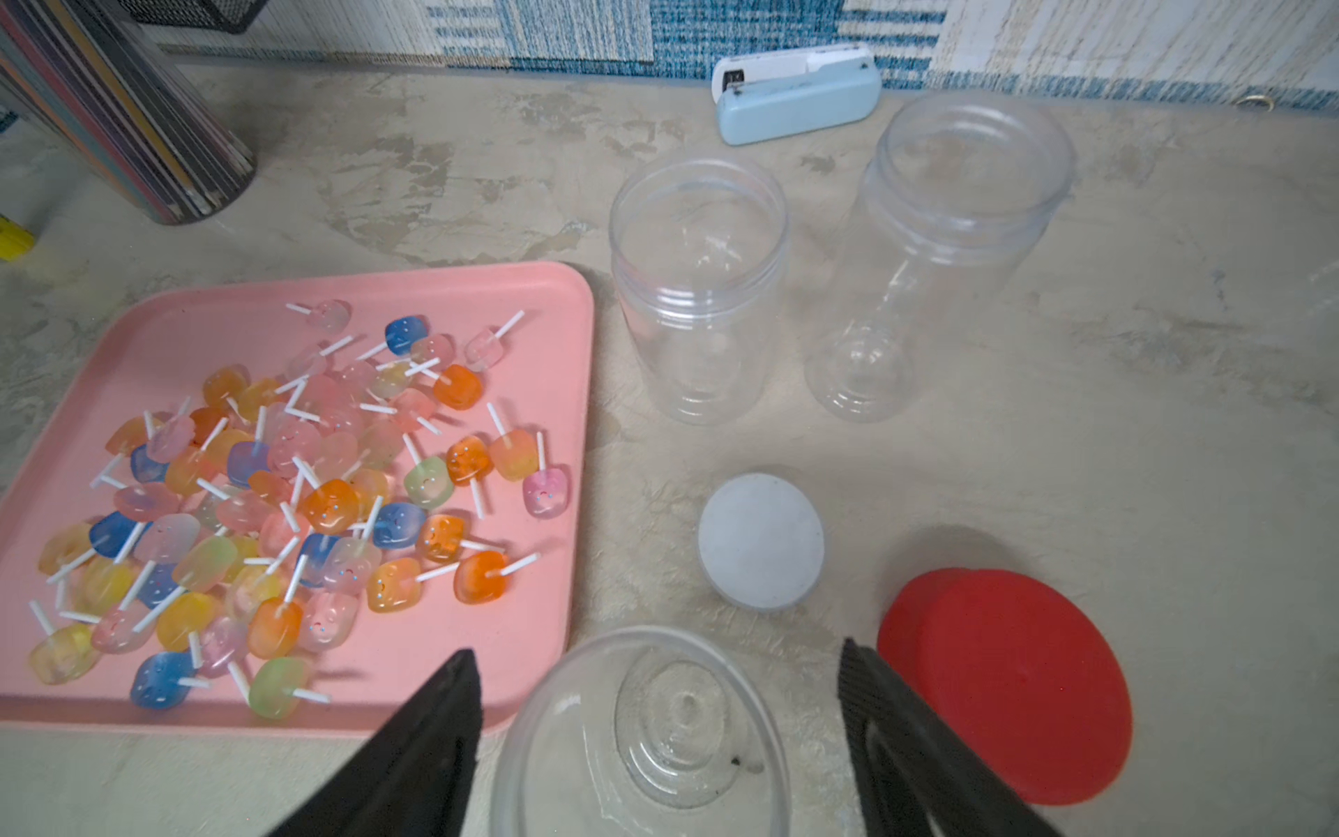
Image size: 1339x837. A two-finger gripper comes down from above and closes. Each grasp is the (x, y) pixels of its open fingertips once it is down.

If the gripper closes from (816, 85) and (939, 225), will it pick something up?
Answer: No

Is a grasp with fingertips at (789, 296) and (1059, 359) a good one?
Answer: No

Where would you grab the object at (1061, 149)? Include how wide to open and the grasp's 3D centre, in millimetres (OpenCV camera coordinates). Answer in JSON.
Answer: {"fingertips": [[811, 211], [1066, 253]], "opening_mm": 82, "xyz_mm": [93, -59, 162]}

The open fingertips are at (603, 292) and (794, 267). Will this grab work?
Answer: Yes

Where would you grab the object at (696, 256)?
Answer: [[594, 285], [805, 271]]

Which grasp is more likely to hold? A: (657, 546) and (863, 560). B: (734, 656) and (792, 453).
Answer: A

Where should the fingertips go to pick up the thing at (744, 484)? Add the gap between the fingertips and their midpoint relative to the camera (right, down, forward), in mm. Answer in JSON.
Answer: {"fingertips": [[681, 507], [845, 584]], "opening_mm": 76, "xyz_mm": [43, 54, 209]}

